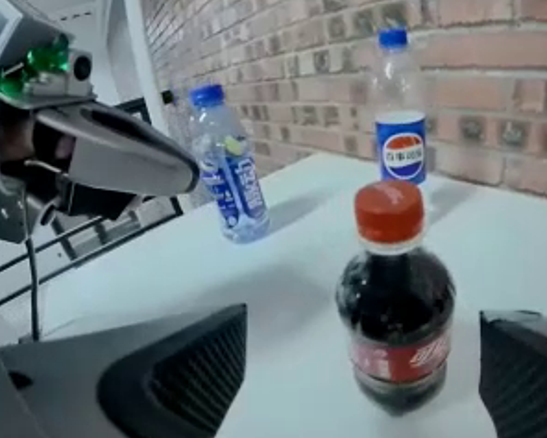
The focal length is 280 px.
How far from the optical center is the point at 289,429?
0.188m

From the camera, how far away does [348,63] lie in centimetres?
47.3

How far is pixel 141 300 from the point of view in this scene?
0.363 metres

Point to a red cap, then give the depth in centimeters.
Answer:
(390,213), 9.9 centimeters

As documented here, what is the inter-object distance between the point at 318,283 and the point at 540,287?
0.231m

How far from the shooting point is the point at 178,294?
35.3 centimetres

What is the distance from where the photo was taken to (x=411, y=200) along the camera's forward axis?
100mm

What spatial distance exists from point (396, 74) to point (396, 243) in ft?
0.709

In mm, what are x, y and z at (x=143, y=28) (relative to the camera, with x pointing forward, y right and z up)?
(1298, -758, 962)

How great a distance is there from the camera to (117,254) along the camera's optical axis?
1.575 ft

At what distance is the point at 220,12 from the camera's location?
2.607 ft

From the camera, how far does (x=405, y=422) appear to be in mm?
162

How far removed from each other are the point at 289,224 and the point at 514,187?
0.351 metres

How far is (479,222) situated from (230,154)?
331mm

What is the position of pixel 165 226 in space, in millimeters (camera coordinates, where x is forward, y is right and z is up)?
(519, -195, -16)

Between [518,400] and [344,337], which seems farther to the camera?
[344,337]

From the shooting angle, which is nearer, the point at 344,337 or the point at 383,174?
the point at 344,337
